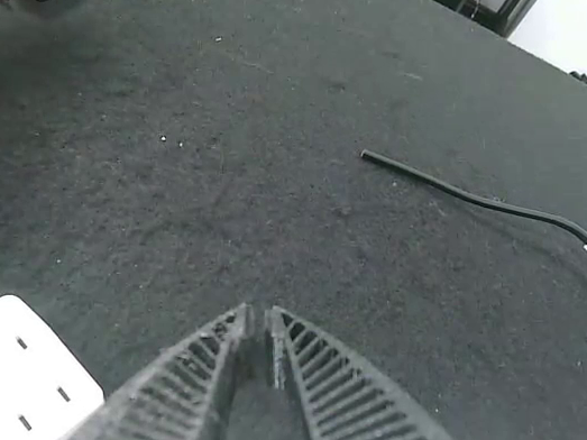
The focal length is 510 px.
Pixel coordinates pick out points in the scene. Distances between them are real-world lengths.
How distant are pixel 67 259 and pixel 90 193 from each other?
0.098 ft

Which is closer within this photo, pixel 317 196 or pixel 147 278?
pixel 147 278

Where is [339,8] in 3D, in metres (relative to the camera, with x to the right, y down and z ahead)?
(0.028, -0.130, 0.318)

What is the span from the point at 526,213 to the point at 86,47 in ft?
0.76

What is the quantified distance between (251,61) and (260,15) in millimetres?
39

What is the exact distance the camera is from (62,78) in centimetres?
23.1

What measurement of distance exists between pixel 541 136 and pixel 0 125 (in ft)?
0.93

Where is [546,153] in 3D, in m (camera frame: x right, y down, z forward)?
(0.147, -0.039, 0.300)

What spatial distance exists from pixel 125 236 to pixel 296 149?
9.2cm

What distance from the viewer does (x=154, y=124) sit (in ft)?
0.76

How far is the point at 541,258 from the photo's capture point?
0.839 ft

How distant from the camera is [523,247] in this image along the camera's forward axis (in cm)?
25.6

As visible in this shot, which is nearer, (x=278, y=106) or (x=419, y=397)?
(x=419, y=397)

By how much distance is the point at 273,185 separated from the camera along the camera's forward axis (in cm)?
23.2

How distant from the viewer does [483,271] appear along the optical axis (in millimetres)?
241

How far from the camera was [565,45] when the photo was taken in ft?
5.15

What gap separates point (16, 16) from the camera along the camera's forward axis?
0.24 metres

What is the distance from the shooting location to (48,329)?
17.3 centimetres

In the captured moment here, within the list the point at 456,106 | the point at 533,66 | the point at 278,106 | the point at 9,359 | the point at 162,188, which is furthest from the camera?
the point at 533,66

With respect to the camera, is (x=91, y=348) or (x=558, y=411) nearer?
(x=91, y=348)

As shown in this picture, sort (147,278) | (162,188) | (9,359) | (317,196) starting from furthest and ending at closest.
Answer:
1. (317,196)
2. (162,188)
3. (147,278)
4. (9,359)

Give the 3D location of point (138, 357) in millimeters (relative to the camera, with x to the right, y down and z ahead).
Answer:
(-54, 48, 177)

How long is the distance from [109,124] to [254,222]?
0.251 ft
